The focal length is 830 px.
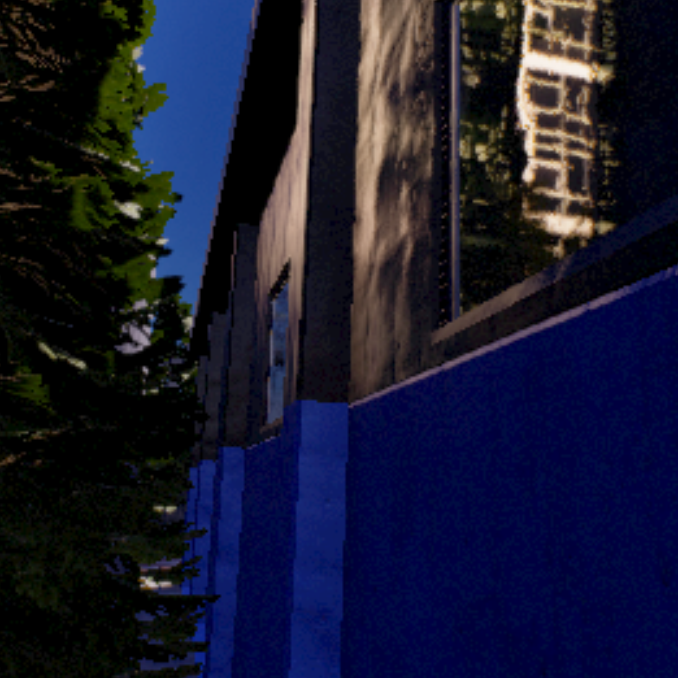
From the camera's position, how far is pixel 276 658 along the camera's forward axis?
26.6 feet

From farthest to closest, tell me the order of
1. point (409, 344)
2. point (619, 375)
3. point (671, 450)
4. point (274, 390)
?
point (274, 390), point (409, 344), point (619, 375), point (671, 450)

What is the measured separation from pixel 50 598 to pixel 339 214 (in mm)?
4763

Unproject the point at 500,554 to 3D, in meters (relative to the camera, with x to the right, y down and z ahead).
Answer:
(0.76, 1.07, 4.47)

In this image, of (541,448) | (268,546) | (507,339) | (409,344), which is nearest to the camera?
(541,448)

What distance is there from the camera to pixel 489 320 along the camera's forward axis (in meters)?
4.79

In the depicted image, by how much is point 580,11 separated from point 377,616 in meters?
4.52

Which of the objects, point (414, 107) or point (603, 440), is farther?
point (414, 107)

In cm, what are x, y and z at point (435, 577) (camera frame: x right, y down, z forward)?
(54, 145, 541)

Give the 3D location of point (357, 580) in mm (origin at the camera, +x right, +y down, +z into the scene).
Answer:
(90, 2027, 7352)

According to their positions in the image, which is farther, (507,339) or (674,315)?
(507,339)

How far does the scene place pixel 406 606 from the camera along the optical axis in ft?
19.5

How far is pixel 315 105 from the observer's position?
28.3ft

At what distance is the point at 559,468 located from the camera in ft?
12.8

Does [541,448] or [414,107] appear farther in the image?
[414,107]

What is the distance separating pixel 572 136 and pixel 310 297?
14.2 feet

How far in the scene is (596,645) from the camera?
3.52 m

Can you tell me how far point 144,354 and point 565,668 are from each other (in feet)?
37.1

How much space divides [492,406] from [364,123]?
4489 millimetres

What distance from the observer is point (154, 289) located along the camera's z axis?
15.1 m

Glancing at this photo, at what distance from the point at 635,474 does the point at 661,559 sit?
32 cm

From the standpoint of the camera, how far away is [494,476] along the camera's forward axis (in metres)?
4.59

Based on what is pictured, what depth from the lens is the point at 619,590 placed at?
3.38 metres
